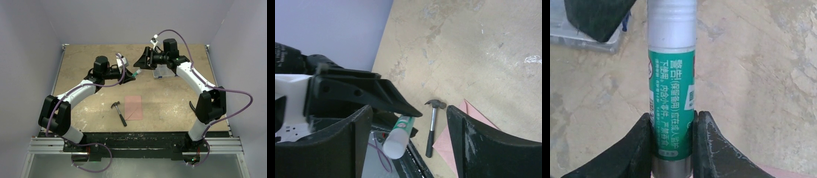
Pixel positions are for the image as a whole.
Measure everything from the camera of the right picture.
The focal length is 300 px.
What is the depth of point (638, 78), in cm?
37.8
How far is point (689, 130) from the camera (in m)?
0.128
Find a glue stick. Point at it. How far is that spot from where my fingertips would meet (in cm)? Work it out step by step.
Where the fingertips would meet: pixel (678, 118), depth ≈ 14.8 cm
Glue stick: pixel (672, 87), depth ≈ 11.9 cm
Ahead = object depth - fingertip depth = 11.9 - 14.8 = -2.9 cm
Right of the fingertips ≈ -0.1 cm
Down from the fingertips ≈ -1.7 cm
Straight-line distance = √(ahead² + right² + down²) = √((-2.9)² + (-0.1)² + (-1.7)²) = 3.4 cm
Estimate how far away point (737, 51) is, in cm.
41.2
